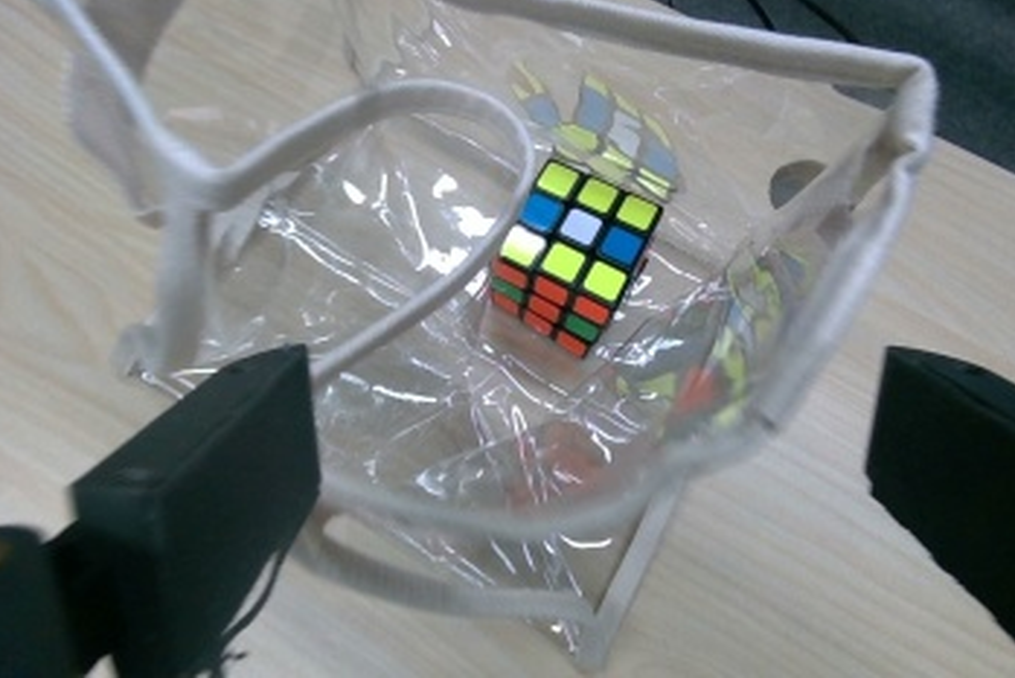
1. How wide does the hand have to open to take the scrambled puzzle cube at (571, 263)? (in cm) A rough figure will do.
5 cm or so.
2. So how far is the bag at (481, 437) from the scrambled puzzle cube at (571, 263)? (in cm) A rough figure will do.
Best guess: 9 cm.
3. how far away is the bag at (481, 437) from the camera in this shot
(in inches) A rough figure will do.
11 in, roughly.
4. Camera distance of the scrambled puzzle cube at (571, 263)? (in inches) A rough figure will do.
Its depth is about 11 in.
